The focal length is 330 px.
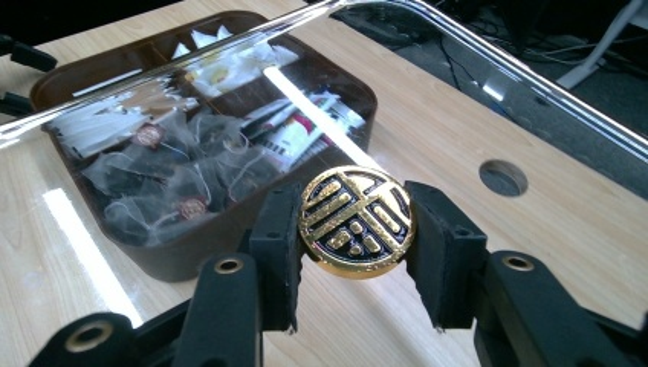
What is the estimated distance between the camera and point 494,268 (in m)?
0.065

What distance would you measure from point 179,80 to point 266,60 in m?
0.098

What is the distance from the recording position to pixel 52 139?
0.266 m

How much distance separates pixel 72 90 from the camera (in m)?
0.334

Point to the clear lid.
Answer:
(427,84)

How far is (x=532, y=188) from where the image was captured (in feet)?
1.109

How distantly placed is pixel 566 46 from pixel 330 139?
6.578 ft

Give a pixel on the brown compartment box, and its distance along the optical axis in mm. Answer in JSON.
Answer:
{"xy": [190, 253], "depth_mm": 240}

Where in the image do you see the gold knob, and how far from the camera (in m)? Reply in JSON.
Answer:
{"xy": [355, 222], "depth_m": 0.090}

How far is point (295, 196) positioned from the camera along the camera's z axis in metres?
0.093

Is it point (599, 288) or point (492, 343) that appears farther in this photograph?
point (599, 288)

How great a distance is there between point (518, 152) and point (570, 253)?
0.121 metres

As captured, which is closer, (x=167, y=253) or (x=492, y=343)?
(x=492, y=343)

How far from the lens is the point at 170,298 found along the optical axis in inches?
10.13

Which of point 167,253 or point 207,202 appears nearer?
point 167,253

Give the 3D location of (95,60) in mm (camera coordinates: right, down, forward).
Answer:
(-236, -127, 341)

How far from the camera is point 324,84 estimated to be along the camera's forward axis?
363mm

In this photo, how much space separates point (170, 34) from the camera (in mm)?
379

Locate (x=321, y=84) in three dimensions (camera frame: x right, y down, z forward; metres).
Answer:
(-0.002, -0.107, 0.363)

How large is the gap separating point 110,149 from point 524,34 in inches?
67.27
